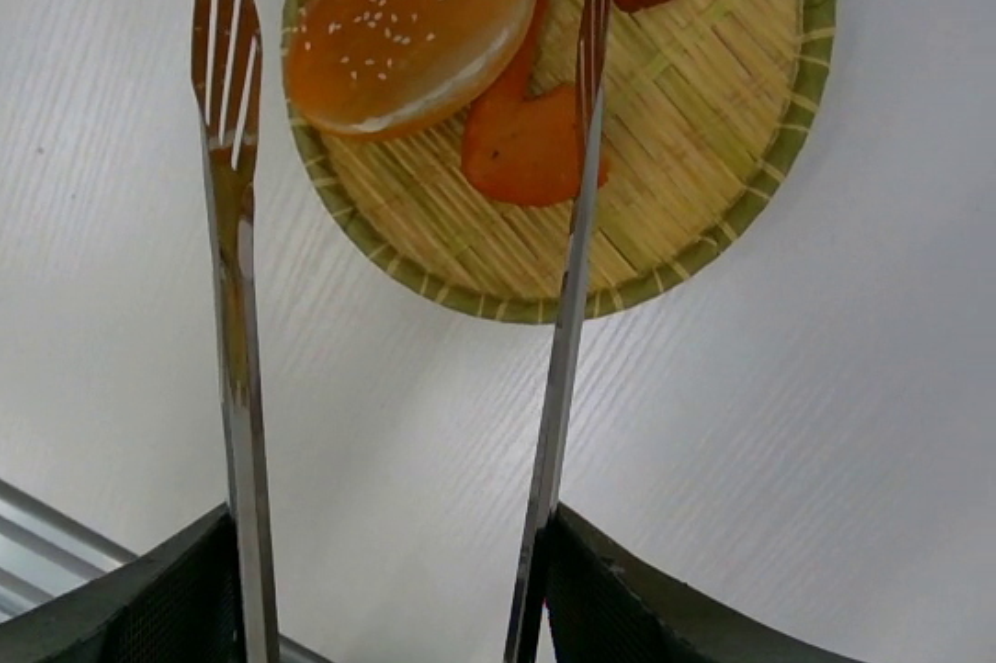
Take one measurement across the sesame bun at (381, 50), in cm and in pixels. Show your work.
Real size ≈ 7.1 cm
Opposite edges: (287, 50), (517, 50)
Size in pixels = 517 - 287 = 230 px
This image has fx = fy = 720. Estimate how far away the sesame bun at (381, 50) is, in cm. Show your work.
Depth = focal length · real size / size in pixels = 720 · 7.1 / 230 = 22.2 cm
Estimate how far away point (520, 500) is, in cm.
31.2
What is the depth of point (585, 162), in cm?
23.6
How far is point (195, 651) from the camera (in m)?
0.104
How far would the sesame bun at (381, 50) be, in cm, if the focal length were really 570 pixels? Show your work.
Depth = focal length · real size / size in pixels = 570 · 7.1 / 230 = 17.6 cm
